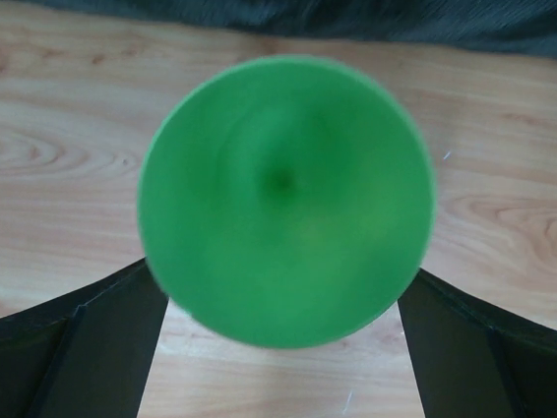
Report the depth value at pixel (x=298, y=131). Use centimeters. Round it.
=> 17 cm
What's the camera depth reading for pixel (x=124, y=8) in centimeters? Round it.
=> 14 cm
Not the pixel distance, the real one: how far is pixel (x=379, y=214) from pixel (x=144, y=77) in centimeters? Round it.
=> 20 cm
In this picture, how far from the camera is pixel (x=379, y=214) in centimeters? Round it.
=> 13 cm
does pixel (x=488, y=197) sit further than 11 cm away from the lens
(Y/N)
=> Y
How far away does pixel (x=349, y=388) sit from the point where this was shot in centimeters? Round it.
=> 29 cm
How long would a straight line from pixel (x=203, y=129) to pixel (x=298, y=131) be in centimeters? Round it.
=> 5 cm
Which is farther from the spot the photo was taken from, pixel (x=203, y=129) or pixel (x=144, y=77)?
=> pixel (x=144, y=77)
